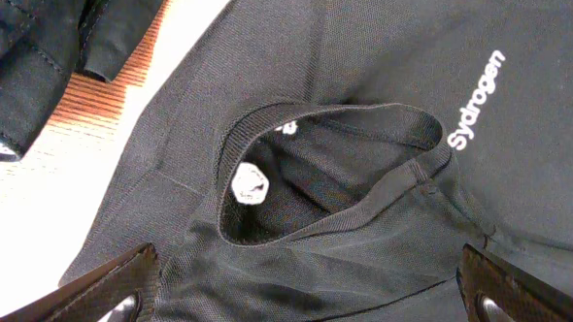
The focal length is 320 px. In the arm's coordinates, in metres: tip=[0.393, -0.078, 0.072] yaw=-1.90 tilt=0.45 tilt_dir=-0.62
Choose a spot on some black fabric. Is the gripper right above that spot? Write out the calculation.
Black fabric: pixel (76, 16)
Going straight down, the gripper lands at: (293, 215)
Offset right in the image ≈ -0.093 m
Offset up in the image ≈ 0.087 m
Image right, in the arm's axes = (cos(yaw), sin(yaw)) = (cos(-1.90), sin(-1.90)) = (-0.323, -0.946)
Image up, in the arm's axes = (-sin(yaw), cos(yaw)) = (0.946, -0.323)
Move = offset right * image right + offset up * image up = -0.093 * (-0.323, -0.946) + 0.087 * (0.946, -0.323) = (0.112, 0.060) m
New position = tip + move = (0.393, -0.078) + (0.112, 0.060) = (0.505, -0.018) m
Distance to move = sqrt(0.112^2 + 0.060^2) = 0.127 m
Lined up (within 0.02 m)? 0.127 >= 0.02, so no
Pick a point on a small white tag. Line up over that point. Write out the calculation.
Small white tag: pixel (251, 182)
Going straight down, the gripper lands at: (293, 215)
Offset right in the image ≈ -0.019 m
Offset up in the image ≈ 0.017 m
Image right, in the arm's axes = (cos(yaw), sin(yaw)) = (cos(-1.90), sin(-1.90)) = (-0.323, -0.946)
Image up, in the arm's axes = (-sin(yaw), cos(yaw)) = (0.946, -0.323)
Move = offset right * image right + offset up * image up = -0.019 * (-0.323, -0.946) + 0.017 * (0.946, -0.323) = (0.022, 0.012) m
New position = tip + move = (0.393, -0.078) + (0.022, 0.012) = (0.415, -0.066) m
Distance to move = sqrt(0.022^2 + 0.012^2) = 0.025 m
Lined up already (within 0.02 m)? 0.025 >= 0.02, so no
